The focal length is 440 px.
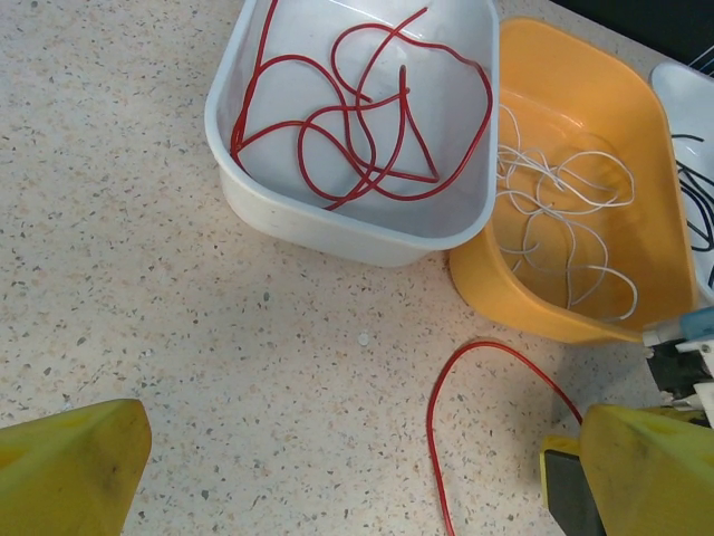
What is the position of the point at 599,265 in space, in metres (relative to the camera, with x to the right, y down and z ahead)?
(0.195, -0.002, 0.346)

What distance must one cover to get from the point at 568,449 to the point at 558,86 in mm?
299

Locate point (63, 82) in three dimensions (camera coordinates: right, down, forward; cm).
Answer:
(-17.5, -11.0, 25.6)

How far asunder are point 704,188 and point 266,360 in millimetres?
475

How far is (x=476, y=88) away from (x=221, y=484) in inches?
11.36

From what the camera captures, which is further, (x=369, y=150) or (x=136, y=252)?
(x=369, y=150)

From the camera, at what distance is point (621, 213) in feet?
1.150

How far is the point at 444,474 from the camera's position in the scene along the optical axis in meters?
0.253

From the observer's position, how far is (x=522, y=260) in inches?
12.77

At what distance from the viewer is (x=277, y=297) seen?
0.839 feet

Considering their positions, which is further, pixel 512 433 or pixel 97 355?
pixel 512 433

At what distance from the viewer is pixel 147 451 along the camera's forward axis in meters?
0.095

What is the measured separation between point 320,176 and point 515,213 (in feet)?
0.516

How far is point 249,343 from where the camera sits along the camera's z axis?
24.1 cm

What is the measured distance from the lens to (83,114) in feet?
0.832

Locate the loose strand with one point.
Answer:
(432, 447)

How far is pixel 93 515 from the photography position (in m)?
0.076

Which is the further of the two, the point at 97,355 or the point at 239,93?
the point at 239,93
